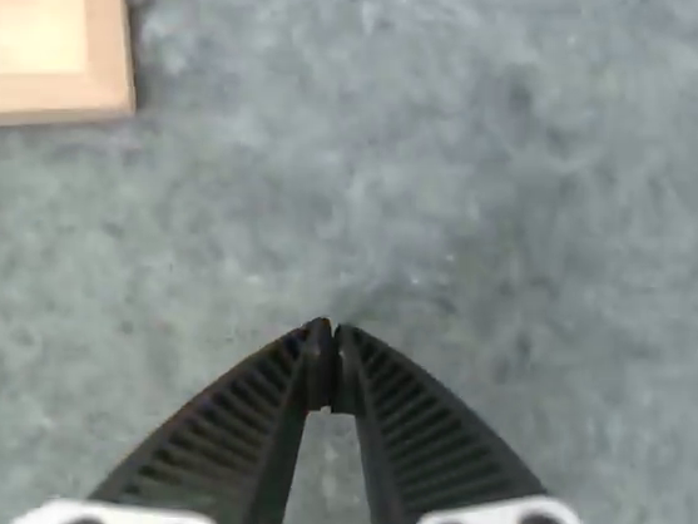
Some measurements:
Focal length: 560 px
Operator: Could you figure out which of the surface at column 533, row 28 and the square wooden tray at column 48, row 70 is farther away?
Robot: The surface at column 533, row 28 sits farther back.
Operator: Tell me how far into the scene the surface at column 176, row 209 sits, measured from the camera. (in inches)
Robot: Around 5.8 in.
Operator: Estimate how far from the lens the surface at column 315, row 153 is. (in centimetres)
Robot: It's about 15.5 cm away.
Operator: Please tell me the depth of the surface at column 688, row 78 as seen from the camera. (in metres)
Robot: The surface at column 688, row 78 sits about 0.180 m away.
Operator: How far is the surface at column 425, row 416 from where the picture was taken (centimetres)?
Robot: The camera is 10.0 cm from the surface at column 425, row 416.
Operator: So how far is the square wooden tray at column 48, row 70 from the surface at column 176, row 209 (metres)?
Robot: Looks like 0.047 m.
